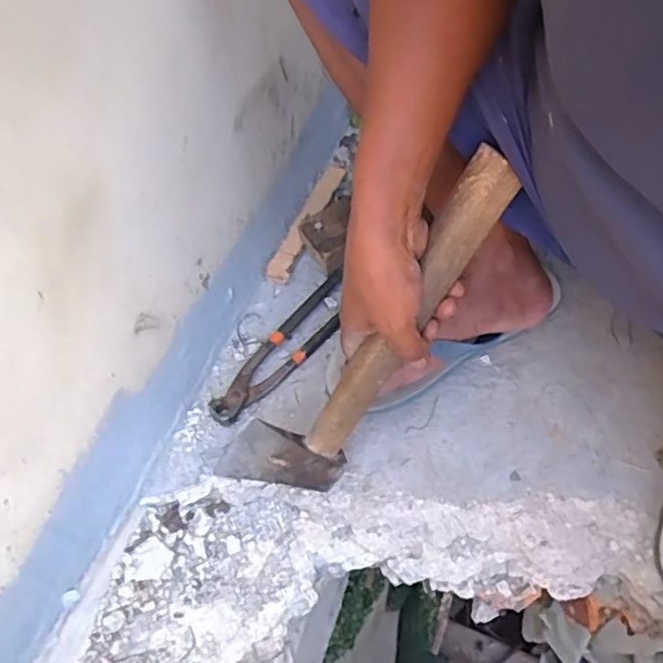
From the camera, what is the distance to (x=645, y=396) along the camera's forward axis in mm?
586

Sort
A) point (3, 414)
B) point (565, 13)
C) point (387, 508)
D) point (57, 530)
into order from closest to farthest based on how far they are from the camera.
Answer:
1. point (565, 13)
2. point (3, 414)
3. point (57, 530)
4. point (387, 508)

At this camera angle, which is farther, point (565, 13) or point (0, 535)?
point (0, 535)

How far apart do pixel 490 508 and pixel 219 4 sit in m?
0.490

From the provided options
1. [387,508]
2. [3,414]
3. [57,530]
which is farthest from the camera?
[387,508]

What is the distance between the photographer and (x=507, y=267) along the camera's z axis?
0.577 metres

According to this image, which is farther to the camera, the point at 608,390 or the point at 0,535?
the point at 608,390

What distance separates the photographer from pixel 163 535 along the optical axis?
0.586m

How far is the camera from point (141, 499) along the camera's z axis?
1.910ft

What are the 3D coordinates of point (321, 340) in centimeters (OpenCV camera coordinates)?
(-0.8, 1.0, 65.4)

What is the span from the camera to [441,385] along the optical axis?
0.616 metres

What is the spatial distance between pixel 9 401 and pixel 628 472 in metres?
0.505

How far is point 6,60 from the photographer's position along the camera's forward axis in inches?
15.16

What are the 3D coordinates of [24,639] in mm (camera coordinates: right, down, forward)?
(-228, 232, 482)

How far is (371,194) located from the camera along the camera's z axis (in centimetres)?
39.9

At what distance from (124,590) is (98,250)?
1.011ft

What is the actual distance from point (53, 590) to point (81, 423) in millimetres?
139

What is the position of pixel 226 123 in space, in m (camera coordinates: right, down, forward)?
(-0.095, -0.193, 0.581)

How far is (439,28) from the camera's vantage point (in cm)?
35.9

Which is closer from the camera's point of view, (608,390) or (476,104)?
(476,104)

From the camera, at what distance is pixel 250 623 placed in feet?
1.853

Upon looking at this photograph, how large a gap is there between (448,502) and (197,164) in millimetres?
377

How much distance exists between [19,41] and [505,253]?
414mm
